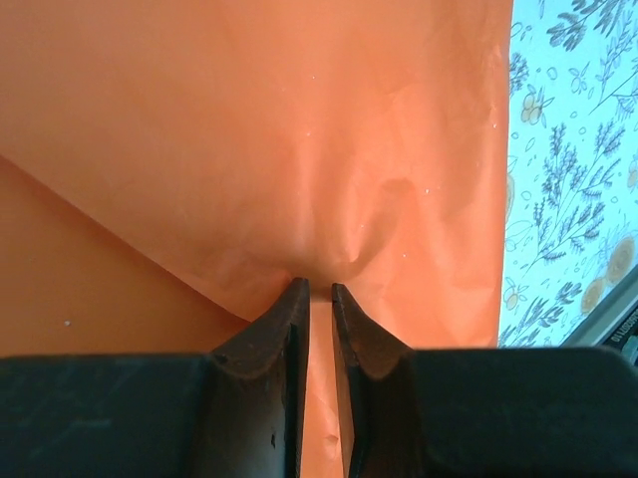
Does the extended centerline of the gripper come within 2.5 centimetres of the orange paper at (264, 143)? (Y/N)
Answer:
N
